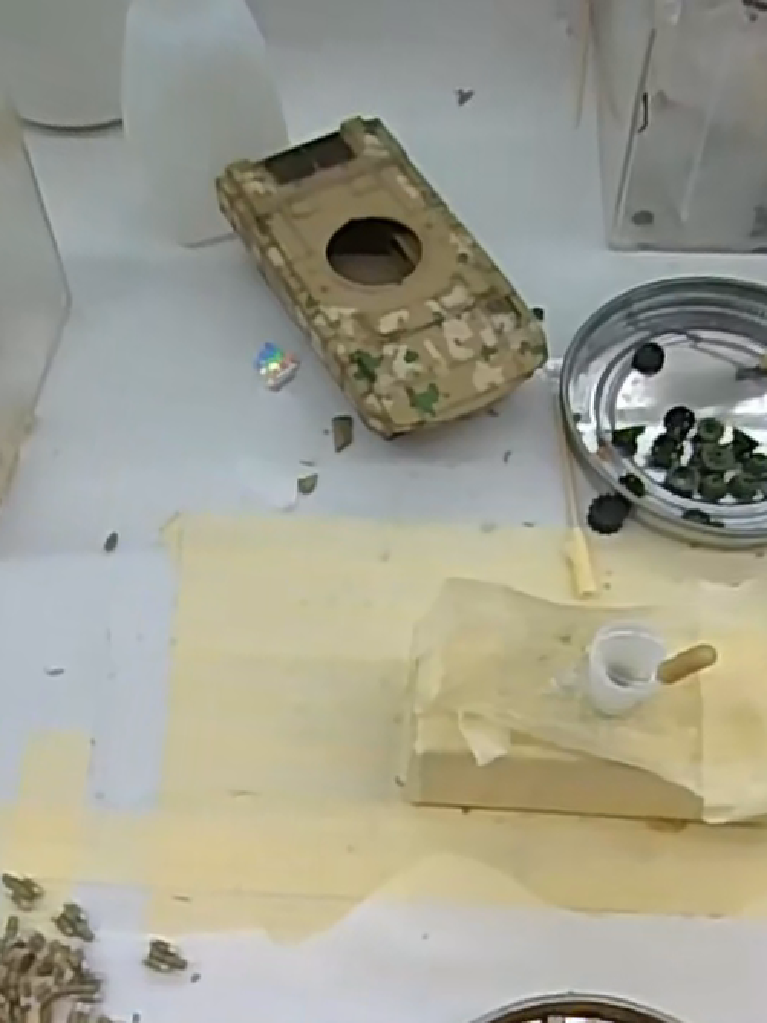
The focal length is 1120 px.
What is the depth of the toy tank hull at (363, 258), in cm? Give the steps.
Endpoints: (294, 145), (477, 413)
Real size ≈ 8.6 cm
Size in pixels = √((477 - 294)² + (413 - 145)²) = 325 px
Depth = focal length × real size / size in pixels = 1120 × 8.6 / 325 = 29.6 cm
